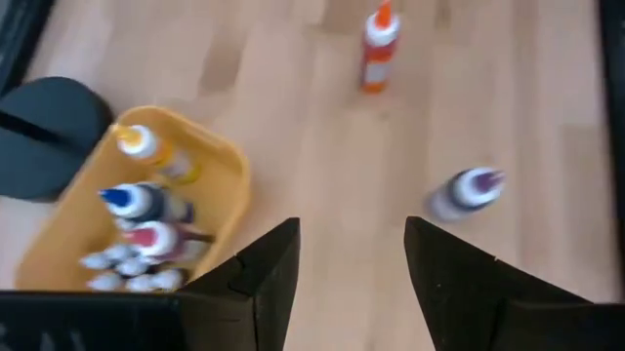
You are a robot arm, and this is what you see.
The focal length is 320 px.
Question: I need the yellow tray at pixel 79,233 at the purple-capped bottle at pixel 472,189. Do I move it left or right in the picture?
Answer: right

Question: Is the gripper's fingertip position short of the purple-capped bottle after moving 3 inches forward? (yes/no)
Answer: yes

